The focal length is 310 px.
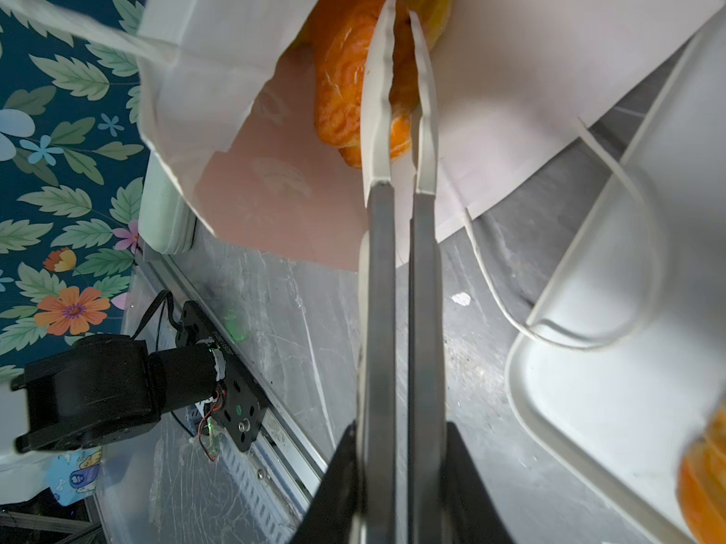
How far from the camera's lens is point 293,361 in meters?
0.330

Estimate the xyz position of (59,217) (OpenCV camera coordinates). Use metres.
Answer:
(-0.452, -0.079, 0.524)

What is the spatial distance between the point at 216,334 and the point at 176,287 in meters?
0.136

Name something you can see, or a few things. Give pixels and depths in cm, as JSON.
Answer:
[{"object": "orange pastry", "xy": [342, 86], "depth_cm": 16.7}]

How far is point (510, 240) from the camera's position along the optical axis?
0.187 metres

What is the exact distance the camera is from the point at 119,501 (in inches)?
25.30

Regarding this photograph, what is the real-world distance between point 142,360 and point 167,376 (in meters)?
0.028

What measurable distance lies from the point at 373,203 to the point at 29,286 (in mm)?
676

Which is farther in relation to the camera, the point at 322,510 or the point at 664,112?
the point at 664,112

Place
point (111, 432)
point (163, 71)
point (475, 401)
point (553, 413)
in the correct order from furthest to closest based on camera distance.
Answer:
point (111, 432), point (475, 401), point (553, 413), point (163, 71)

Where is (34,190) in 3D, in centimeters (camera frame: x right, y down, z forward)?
(-45.7, -10.9, 49.3)

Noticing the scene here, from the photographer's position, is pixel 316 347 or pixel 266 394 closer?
pixel 316 347

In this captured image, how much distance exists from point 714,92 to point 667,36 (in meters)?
0.036

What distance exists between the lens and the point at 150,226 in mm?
446

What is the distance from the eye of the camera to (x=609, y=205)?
5.88 inches

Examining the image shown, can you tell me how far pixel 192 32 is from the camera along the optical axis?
4.09 inches

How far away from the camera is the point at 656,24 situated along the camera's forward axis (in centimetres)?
13.7

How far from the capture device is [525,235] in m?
0.181
